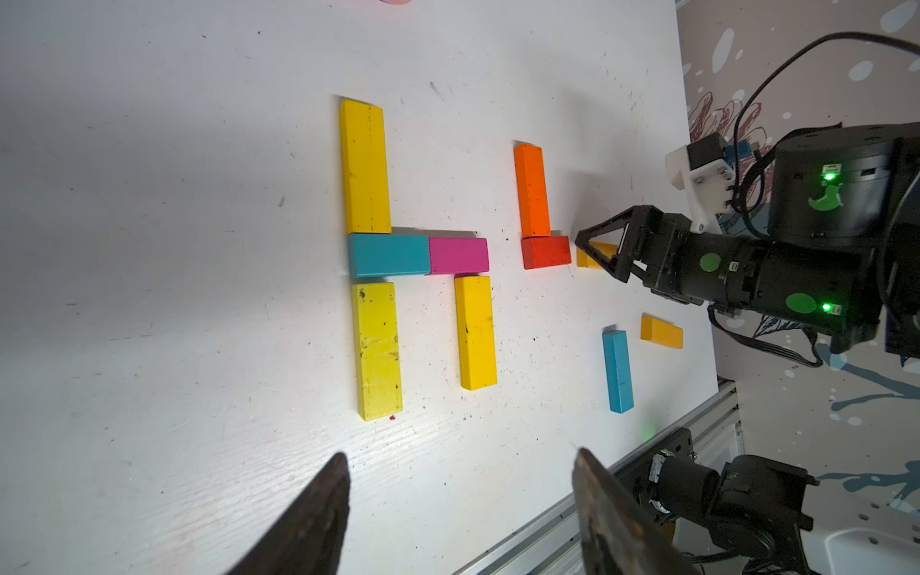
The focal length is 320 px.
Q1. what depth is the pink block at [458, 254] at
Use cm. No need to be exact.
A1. Roughly 27 centimeters.

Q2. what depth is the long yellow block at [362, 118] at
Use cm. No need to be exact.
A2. Roughly 23 centimeters.

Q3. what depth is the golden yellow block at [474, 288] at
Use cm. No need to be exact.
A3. Roughly 28 centimeters.

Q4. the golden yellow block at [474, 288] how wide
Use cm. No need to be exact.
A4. roughly 3 centimeters

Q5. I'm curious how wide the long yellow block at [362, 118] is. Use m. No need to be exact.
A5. 0.03 meters, roughly.

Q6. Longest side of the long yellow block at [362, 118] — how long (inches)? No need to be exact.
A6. 3 inches.

